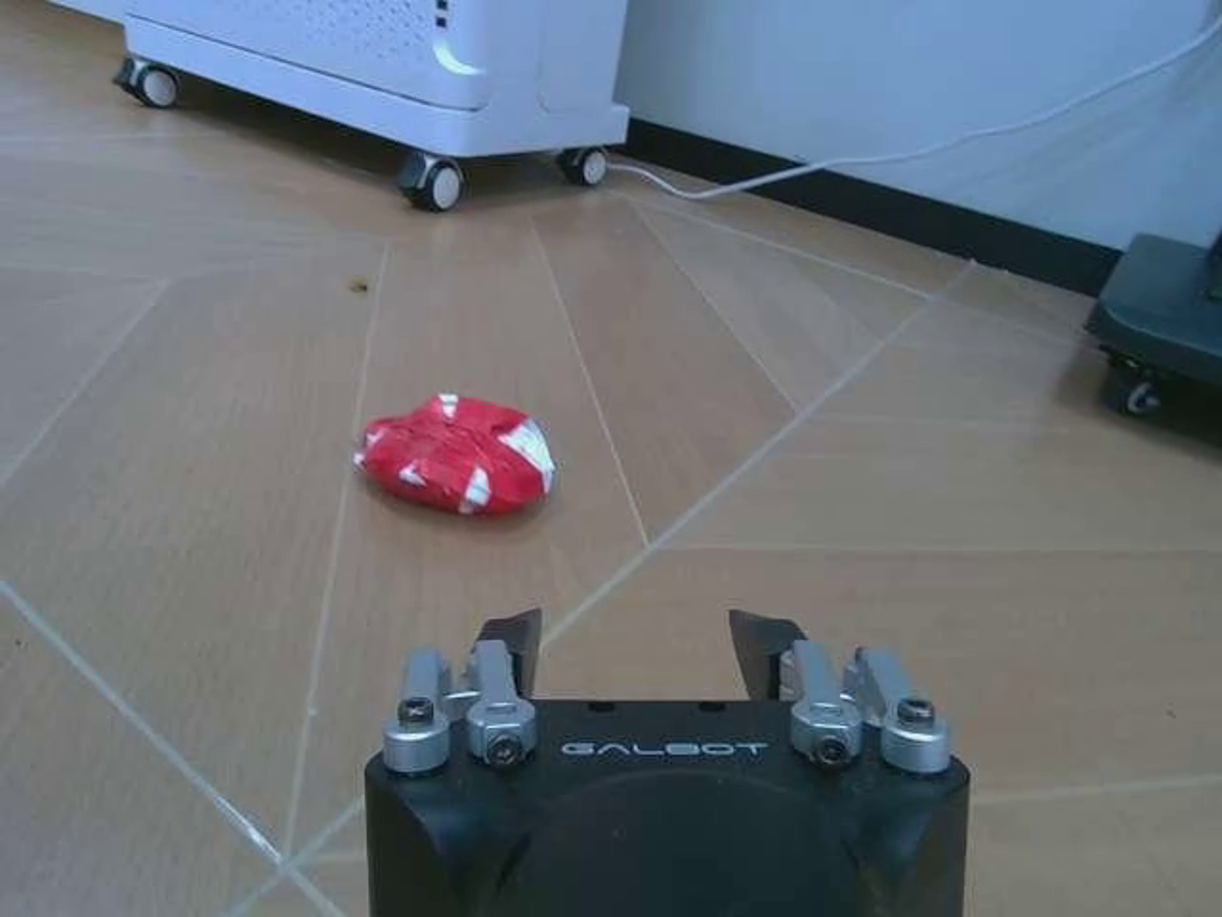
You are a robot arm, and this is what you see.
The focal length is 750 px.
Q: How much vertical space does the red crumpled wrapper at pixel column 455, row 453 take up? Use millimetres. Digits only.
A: 37
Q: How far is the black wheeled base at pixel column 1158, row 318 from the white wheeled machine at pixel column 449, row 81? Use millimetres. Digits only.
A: 623
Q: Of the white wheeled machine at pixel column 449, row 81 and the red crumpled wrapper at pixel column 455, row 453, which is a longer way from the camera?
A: white wheeled machine
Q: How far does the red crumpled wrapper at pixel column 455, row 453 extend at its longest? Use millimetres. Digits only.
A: 91
